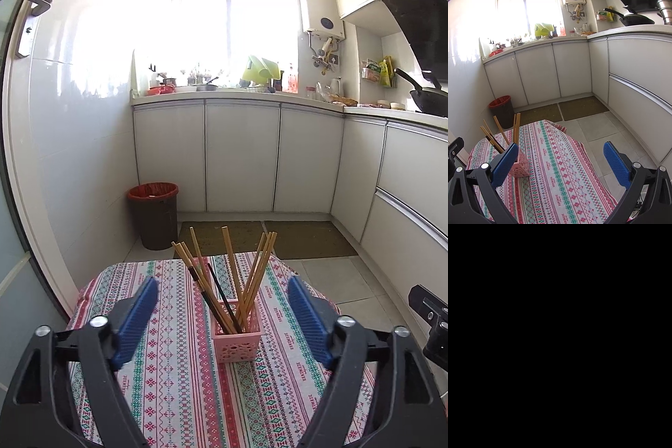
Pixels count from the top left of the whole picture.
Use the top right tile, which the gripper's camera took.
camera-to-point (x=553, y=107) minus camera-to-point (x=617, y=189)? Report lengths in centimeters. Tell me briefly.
87.1 centimetres behind.
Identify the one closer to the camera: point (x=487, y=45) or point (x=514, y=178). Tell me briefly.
Closer: point (x=514, y=178)
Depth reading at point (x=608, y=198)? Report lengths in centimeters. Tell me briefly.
The camera is 22.2 centimetres from point (x=608, y=198).
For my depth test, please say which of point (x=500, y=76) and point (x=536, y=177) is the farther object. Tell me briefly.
That would be point (x=500, y=76).
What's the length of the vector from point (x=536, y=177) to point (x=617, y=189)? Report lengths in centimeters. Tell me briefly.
Just about 45.7 centimetres.
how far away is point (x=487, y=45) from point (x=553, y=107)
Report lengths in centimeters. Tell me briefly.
That's roughly 122.1 centimetres.
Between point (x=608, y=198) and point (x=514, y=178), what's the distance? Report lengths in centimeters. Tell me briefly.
It comes to 34.4 centimetres.
